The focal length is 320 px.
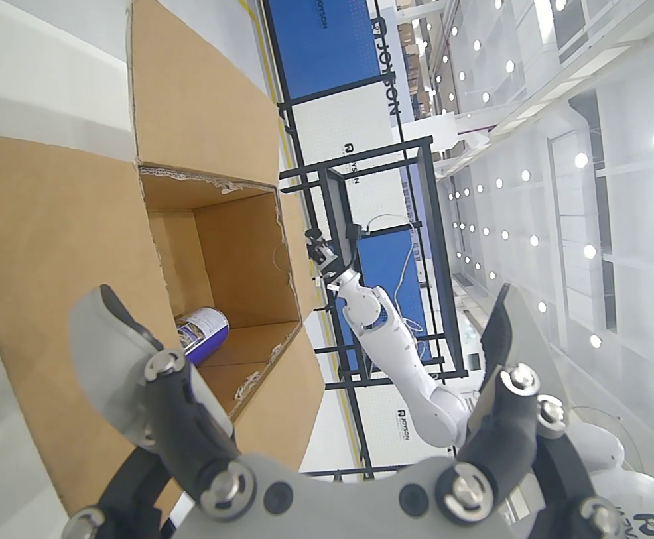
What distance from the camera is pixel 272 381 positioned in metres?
0.38

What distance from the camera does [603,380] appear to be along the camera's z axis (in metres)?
4.21

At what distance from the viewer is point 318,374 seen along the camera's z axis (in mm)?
543

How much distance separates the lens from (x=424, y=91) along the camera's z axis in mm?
5273

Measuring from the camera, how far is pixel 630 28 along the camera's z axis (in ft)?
9.12

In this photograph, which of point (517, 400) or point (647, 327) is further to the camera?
point (647, 327)

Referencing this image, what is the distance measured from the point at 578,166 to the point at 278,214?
5.08 m

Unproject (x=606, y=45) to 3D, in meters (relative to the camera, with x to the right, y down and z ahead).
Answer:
(2.995, -2.422, 3.029)

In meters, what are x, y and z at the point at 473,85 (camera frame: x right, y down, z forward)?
(2.442, -3.081, 5.111)

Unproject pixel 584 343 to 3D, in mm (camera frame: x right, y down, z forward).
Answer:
(3900, 1114, 4430)

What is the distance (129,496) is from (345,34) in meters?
3.66

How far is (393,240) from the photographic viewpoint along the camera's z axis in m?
3.21

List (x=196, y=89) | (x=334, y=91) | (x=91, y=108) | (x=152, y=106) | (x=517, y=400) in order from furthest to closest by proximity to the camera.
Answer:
1. (x=334, y=91)
2. (x=91, y=108)
3. (x=196, y=89)
4. (x=152, y=106)
5. (x=517, y=400)

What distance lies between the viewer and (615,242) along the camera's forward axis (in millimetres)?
3734

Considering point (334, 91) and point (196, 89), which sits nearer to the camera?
point (196, 89)

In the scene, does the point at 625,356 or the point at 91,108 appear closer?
the point at 91,108

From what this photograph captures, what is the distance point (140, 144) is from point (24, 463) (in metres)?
0.28

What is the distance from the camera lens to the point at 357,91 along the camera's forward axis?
3015 mm

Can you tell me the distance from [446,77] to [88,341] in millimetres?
6459

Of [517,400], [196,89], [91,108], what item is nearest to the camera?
[517,400]

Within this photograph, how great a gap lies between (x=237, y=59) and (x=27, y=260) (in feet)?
9.40

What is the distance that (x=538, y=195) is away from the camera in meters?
4.71

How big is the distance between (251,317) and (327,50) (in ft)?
10.72
